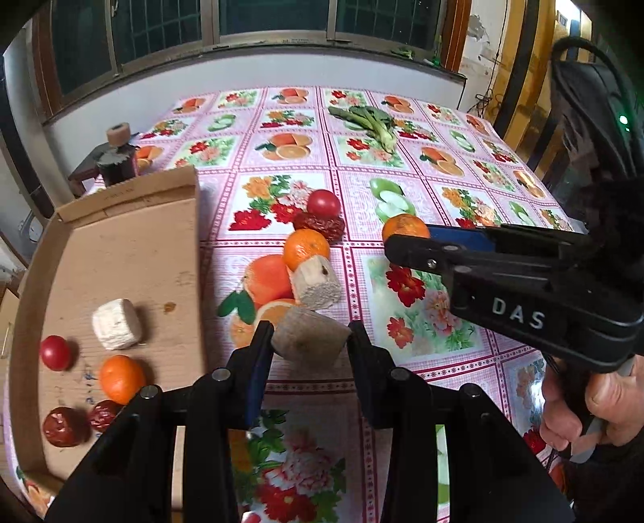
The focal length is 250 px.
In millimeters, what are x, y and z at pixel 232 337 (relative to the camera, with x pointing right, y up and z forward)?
(-55, -52, 164)

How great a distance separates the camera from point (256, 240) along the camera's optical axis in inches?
8.65

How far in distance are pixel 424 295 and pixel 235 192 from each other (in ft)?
0.723

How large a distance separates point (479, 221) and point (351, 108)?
1.007 ft

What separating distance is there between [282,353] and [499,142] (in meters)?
0.719

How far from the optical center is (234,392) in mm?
73

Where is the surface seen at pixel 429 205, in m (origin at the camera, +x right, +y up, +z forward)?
(0.141, 0.069, 0.264)

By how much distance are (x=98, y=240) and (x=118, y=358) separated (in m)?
0.165

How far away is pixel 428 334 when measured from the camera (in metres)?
0.171

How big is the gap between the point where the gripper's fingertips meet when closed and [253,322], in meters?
0.059

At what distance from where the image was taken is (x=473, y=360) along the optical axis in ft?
0.515

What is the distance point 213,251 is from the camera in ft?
0.690

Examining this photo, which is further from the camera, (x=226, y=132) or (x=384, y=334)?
(x=226, y=132)

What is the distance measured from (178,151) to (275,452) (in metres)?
0.409

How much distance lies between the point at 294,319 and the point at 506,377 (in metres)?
0.192

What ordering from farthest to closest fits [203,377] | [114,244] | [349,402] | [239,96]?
1. [239,96]
2. [114,244]
3. [349,402]
4. [203,377]

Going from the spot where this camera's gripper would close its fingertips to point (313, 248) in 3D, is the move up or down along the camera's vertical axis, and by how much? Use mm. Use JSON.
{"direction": "up", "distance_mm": 46}

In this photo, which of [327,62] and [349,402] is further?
[327,62]

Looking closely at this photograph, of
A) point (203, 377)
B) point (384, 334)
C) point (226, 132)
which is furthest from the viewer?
point (226, 132)

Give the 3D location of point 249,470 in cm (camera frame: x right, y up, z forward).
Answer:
(-3.7, -12.6, 11.0)

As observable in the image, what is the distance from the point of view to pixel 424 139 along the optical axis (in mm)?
387

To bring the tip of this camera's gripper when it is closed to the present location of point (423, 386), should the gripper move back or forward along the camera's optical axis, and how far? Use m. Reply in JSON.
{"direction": "back", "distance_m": 0.060}

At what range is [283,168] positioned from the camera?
0.290m

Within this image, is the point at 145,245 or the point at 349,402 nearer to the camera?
the point at 349,402

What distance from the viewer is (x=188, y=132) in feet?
1.214

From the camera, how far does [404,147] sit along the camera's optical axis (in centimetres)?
35.4

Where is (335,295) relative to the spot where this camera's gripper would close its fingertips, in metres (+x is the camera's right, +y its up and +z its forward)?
(0.018, 0.013, 0.043)
